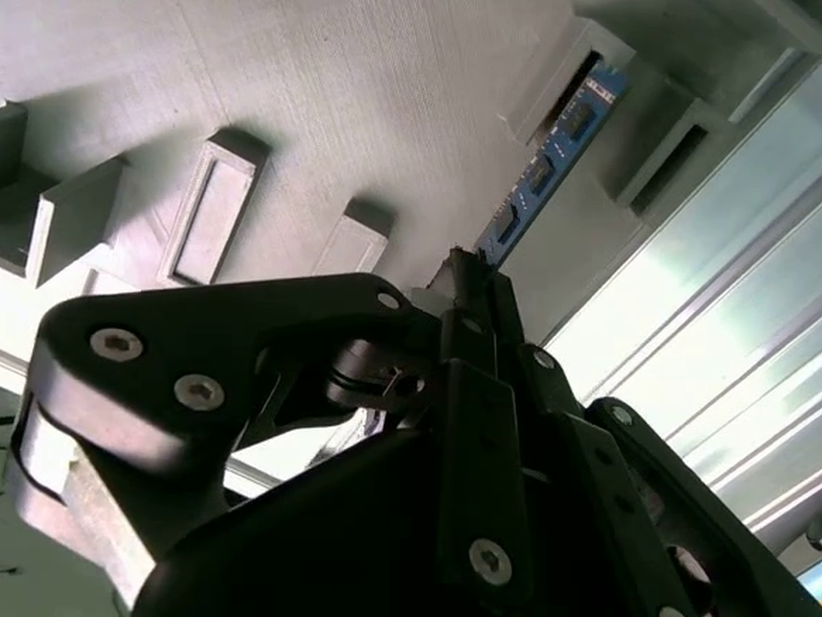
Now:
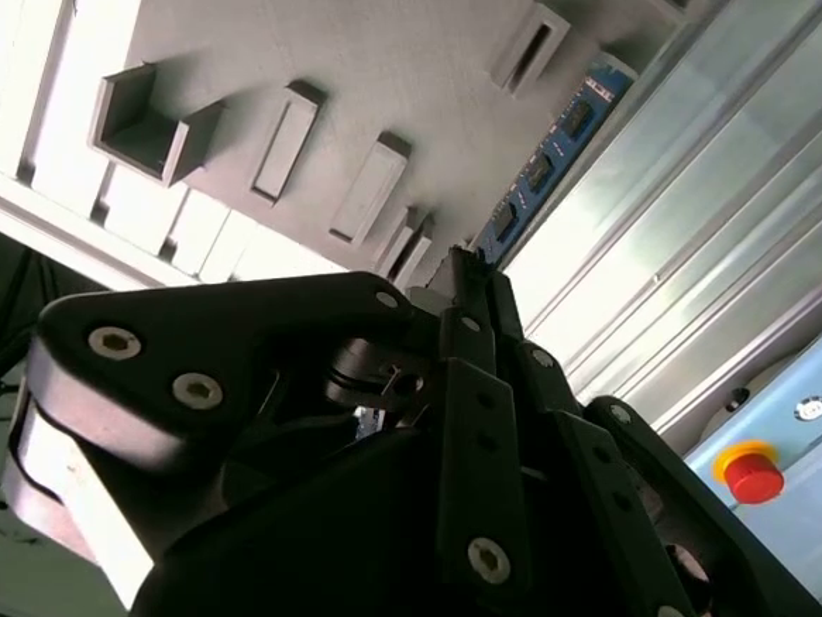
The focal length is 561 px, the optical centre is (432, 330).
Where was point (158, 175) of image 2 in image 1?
[19, 270]
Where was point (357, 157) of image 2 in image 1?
[320, 230]
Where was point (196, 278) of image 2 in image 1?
hidden
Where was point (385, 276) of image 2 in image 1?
hidden
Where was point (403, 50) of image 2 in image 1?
[380, 84]
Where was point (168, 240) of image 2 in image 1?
hidden
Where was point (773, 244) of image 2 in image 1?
out of view
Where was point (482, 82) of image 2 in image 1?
[496, 130]
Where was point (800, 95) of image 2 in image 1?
out of view
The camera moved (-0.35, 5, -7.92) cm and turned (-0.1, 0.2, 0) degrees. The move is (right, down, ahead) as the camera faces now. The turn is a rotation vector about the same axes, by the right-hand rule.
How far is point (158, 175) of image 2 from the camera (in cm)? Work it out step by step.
Match in image 1: (19, 270)
Lens distortion: small
Without the rotation = (19, 270) rotated by (0.1, -0.2, 0) degrees = (16, 269)
Shift in x = 16 - 158 = -142 px
Pixels from centre = 16 - 432 = -416 px
Depth = (focal length * move right - pixels from centre * move ahead) / shift = (561 * (-0.35) - (-416) * (-7.92)) / (-142) = (-196.35 - 3294.72) / (-142) = -3491.07 / (-142) = 24.6 cm
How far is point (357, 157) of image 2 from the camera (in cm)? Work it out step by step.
Match in image 1: (320, 230)
Lens distortion: small
Without the rotation = (320, 230) rotated by (0.1, -0.2, 0) degrees = (318, 229)
Shift in y = 229 - 157 = 72 px
Pixels from centre = 229 - 330 = -101 px
Depth = (focal length * move down - pixels from centre * move ahead) / shift = (561 * 5 - (-101) * (-7.92)) / 72 = (2805 - 799.92) / 72 = 2005.08 / 72 = 27.8 cm
